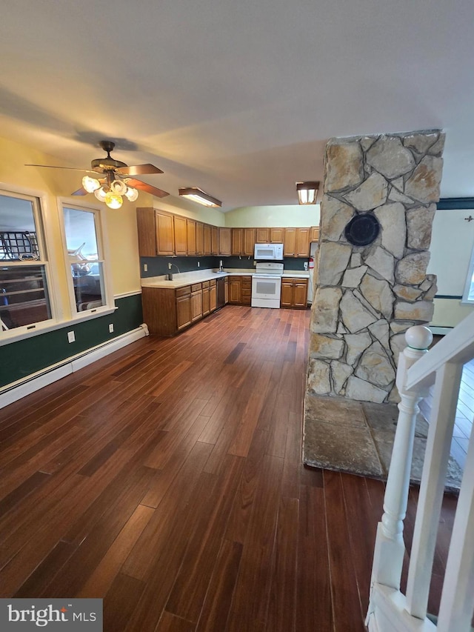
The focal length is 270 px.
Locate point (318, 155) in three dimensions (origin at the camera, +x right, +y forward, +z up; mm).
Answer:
(810, 2635, 1584)

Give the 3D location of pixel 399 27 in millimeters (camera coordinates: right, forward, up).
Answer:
(709, 1160, 1256)

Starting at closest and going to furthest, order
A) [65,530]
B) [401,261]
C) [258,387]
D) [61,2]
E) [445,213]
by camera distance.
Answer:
[61,2], [65,530], [401,261], [258,387], [445,213]

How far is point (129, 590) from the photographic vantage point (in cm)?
120

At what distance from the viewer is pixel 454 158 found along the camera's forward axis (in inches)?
110

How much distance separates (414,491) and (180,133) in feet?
10.4

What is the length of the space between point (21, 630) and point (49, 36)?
2630mm

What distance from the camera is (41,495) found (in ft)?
5.46

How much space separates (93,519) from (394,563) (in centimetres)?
152

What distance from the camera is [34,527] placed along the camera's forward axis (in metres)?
1.47

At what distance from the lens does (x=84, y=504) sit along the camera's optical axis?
1.61 m

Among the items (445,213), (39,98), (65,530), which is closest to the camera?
(65,530)

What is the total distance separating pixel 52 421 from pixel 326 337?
2.65 metres

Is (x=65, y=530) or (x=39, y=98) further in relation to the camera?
(x=39, y=98)

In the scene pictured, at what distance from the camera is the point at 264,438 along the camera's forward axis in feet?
7.25

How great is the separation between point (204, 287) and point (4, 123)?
399cm

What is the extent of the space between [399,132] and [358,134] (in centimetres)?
32

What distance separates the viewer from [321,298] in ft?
8.57

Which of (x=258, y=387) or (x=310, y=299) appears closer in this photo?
(x=258, y=387)

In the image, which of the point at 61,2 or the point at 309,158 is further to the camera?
the point at 309,158

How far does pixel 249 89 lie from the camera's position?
5.29ft

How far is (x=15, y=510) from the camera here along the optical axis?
61.8 inches

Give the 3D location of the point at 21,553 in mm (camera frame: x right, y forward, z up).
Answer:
(-1089, 1347, -1200)
